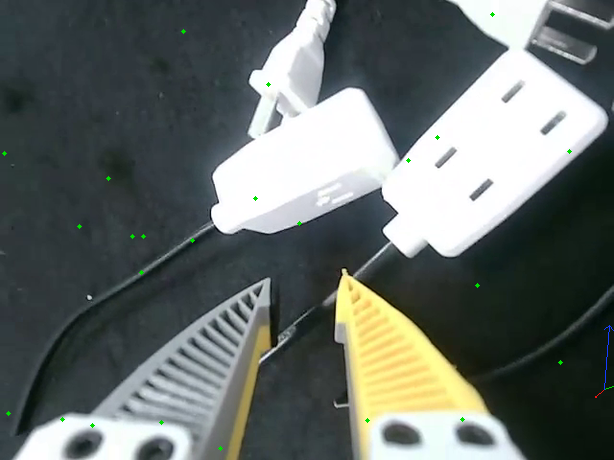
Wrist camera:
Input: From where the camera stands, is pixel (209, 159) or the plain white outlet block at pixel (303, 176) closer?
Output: The plain white outlet block at pixel (303, 176) is closer.
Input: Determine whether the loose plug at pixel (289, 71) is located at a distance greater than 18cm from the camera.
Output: No.
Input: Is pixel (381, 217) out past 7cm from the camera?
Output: Yes.
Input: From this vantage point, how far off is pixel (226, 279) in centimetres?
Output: I'd say 15cm.
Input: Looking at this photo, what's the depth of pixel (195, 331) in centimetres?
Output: The depth is 10cm.
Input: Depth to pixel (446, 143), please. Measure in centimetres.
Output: I'd say 11cm.
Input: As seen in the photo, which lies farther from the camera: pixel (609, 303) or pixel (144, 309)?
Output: The more distant is pixel (144, 309).
